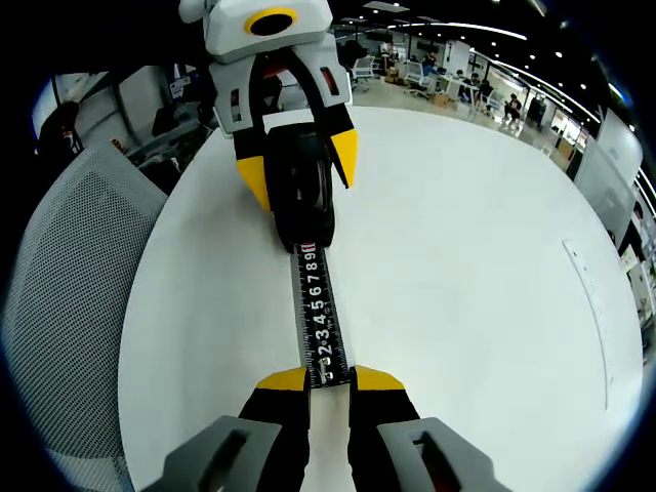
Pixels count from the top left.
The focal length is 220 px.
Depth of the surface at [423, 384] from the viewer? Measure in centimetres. 12.0
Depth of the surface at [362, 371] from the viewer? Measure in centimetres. 9.6
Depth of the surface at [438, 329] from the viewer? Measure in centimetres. 14.1
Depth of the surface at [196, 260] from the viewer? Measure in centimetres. 17.5
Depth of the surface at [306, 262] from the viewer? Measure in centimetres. 16.0
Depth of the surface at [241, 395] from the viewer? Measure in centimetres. 11.7
